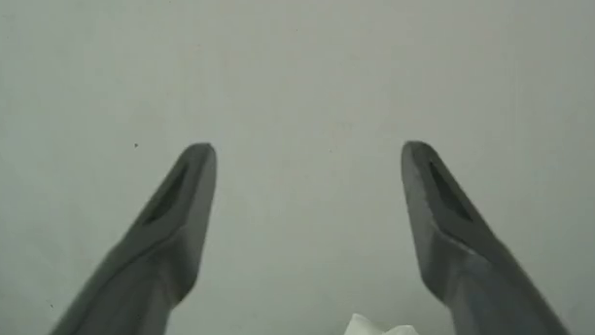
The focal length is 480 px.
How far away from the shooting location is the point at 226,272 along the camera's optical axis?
28.96 inches

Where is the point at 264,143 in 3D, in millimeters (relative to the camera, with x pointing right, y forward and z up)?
(-42, 607, 30)

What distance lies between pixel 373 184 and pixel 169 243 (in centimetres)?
50.7

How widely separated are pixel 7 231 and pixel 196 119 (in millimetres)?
497

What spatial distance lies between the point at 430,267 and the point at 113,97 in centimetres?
64.9

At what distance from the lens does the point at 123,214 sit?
761 mm

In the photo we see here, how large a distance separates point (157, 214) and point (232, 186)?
1.879 ft

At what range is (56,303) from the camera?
0.927 meters

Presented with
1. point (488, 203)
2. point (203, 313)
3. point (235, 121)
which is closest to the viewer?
point (488, 203)

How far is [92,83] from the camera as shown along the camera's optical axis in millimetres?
665

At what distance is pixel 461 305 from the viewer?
77mm

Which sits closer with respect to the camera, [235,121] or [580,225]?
[580,225]

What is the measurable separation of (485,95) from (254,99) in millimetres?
268

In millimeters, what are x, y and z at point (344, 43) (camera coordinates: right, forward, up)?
(50, 507, 134)

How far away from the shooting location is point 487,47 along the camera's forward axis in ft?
1.490

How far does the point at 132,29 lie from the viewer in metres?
0.599

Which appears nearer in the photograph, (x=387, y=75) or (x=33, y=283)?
(x=387, y=75)

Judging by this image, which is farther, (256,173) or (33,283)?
(33,283)

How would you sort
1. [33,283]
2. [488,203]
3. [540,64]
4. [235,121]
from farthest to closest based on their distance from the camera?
[33,283] → [235,121] → [488,203] → [540,64]

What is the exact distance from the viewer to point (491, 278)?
0.241 ft

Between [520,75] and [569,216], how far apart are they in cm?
16.3

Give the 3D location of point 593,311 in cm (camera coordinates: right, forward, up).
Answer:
(32.8, 53.9, -15.9)

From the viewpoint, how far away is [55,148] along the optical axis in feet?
2.465
